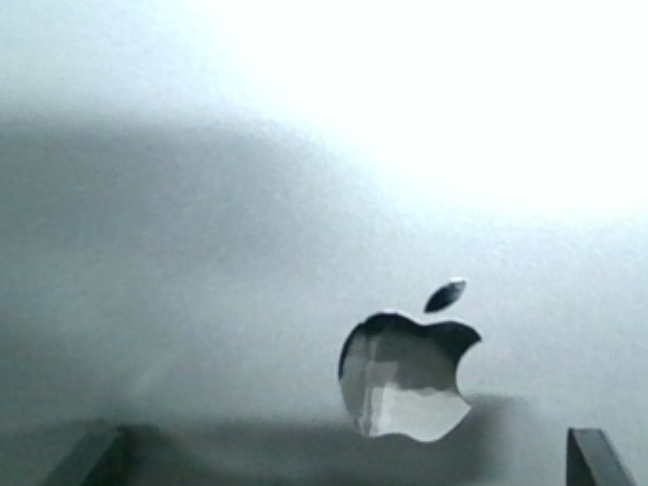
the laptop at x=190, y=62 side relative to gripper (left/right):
Left
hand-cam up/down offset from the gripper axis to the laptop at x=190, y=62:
8.3 centimetres up
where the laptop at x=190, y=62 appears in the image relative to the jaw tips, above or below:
Above
